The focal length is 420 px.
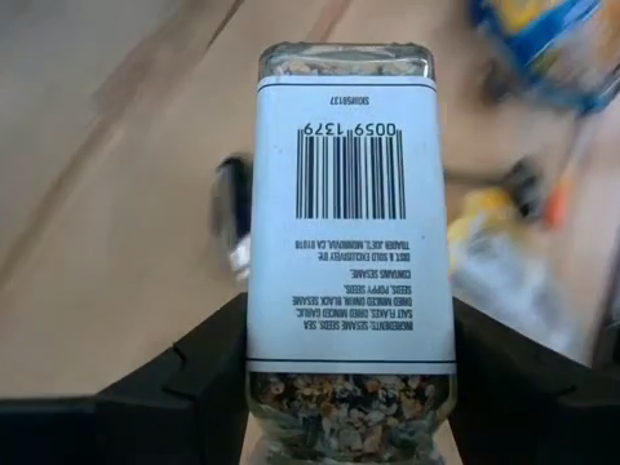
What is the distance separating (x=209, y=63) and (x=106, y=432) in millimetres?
178

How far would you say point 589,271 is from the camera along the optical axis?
344 mm

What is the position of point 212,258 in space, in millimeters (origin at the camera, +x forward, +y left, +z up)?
(182, 43, -12)

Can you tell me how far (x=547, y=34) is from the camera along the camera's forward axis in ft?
0.874

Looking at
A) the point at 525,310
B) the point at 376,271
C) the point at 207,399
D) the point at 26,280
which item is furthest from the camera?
the point at 525,310

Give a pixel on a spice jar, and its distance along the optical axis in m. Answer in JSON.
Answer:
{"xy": [350, 233], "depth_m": 0.084}

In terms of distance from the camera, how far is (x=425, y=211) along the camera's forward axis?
8.6 cm

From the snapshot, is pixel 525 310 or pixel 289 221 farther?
pixel 525 310

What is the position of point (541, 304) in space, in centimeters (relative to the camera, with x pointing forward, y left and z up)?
(23.9, -13.3, -4.1)

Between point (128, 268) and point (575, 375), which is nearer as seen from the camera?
point (575, 375)

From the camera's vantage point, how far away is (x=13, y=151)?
0.146 metres

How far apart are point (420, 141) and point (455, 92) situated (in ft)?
0.673

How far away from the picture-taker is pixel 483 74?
285 millimetres

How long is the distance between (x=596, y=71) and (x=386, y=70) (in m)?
0.272

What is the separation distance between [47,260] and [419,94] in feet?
0.455

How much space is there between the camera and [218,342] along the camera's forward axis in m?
0.076

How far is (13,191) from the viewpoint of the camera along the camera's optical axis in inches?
5.74

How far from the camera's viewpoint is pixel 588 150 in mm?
352
